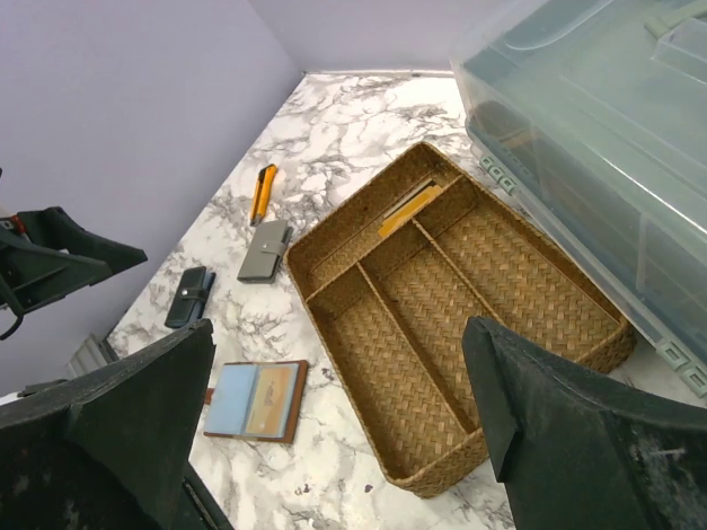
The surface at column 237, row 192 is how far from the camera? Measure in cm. 89.1 centimetres
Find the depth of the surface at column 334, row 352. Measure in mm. 509 millimetres
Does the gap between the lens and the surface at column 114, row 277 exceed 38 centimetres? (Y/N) Y
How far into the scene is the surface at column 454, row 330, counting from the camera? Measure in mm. 490 millimetres
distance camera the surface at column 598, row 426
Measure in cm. 7.0 centimetres
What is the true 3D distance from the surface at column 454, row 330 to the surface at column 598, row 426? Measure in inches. 16.9 inches
